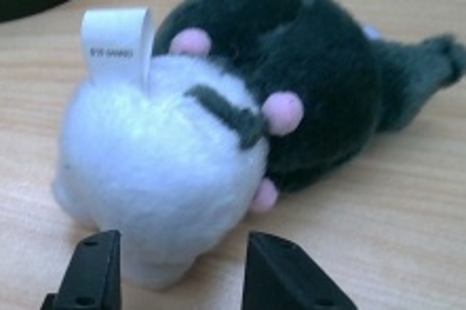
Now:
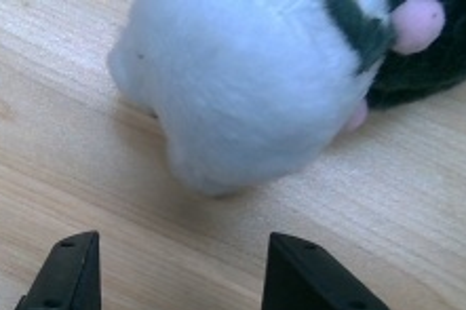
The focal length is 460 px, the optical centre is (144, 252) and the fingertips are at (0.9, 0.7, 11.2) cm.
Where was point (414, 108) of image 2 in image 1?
[327, 194]
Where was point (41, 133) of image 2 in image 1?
[0, 260]
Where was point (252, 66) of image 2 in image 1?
[149, 148]
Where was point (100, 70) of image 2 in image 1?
[51, 205]
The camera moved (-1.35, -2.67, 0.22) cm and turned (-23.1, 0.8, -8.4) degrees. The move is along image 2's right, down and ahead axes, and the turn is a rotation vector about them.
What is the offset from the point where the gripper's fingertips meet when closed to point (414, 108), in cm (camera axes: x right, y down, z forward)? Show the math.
Same point in image 1: (327, 194)
Lens distortion: small
Corrected for the turn = (327, 194) rotated by (23.1, -0.8, 8.4) degrees = (365, 18)
Disparity in y = 18 - 108 = -90 px
Pixels from centre = 18 - 252 = -234 px
Depth = (focal length · move down - pixels from centre · move ahead) / disparity = (460 · (-2.67) - (-234) · 0.22) / (-90) = (-1228.2 - (-51.48)) / (-90) = -1176.72 / (-90) = 13.1 cm
Right of the camera = (x - centre x) · depth / focal length = (414 - 144) · 13.1 / 460 = 7.7 cm
Down from the camera = (y - centre y) · depth / focal length = (108 - 252) · 13.1 / 460 = -4.1 cm
Offset = (right, down, depth) - fingertips = (7.7, -4.1, 13.1) - (0.9, 0.7, 11.2) = (6.8, -4.8, 1.9) cm
Is that point where the fingertips would close? no
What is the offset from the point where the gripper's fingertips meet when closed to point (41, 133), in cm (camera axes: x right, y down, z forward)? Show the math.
Same point in image 1: (0, 260)
Lens distortion: small
Corrected for the turn = (0, 260) rotated by (23.1, -0.8, 8.4) degrees = (-5, 41)
Disparity in y = 41 - 133 = -92 px
Pixels from centre = 41 - 252 = -211 px
Depth = (focal length · move down - pixels from centre · move ahead) / disparity = (460 · (-2.67) - (-211) · 0.22) / (-92) = (-1228.2 - (-46.42)) / (-92) = -1181.78 / (-92) = 12.8 cm
Right of the camera = (x - centre x) · depth / focal length = (41 - 144) · 12.8 / 460 = -2.9 cm
Down from the camera = (y - centre y) · depth / focal length = (133 - 252) · 12.8 / 460 = -3.3 cm
Offset = (right, down, depth) - fingertips = (-2.9, -3.3, 12.8) - (0.9, 0.7, 11.2) = (-3.8, -4.0, 1.6) cm
Is that point where the fingertips would close? no
